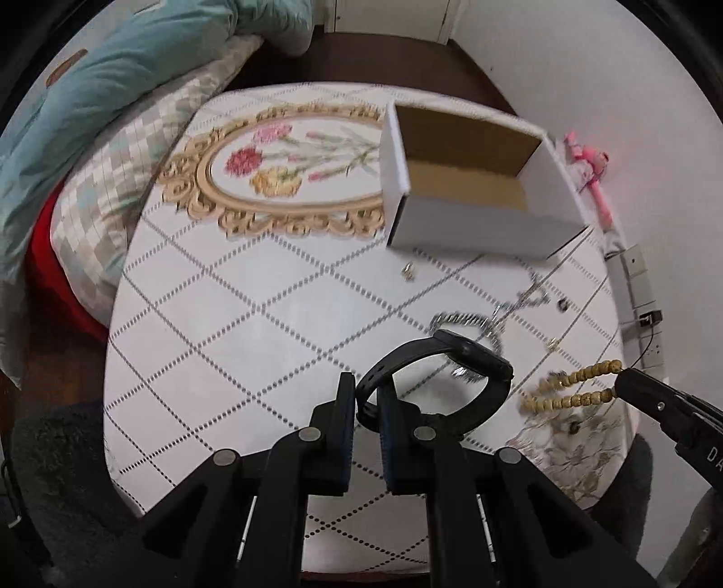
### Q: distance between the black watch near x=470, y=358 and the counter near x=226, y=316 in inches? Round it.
Approximately 7 in.

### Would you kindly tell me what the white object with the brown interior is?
An open box

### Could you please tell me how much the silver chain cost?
I'm sorry, but the photo can't tell me its price.

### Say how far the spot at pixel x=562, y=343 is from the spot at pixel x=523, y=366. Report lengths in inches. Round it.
Approximately 2 in.

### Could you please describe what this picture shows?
A black gripper holds a black wristband over a white patterned table with an open box, a silver chain and a few small items on it, while a string of wooden-looking beads hangs from another black tool at the right.

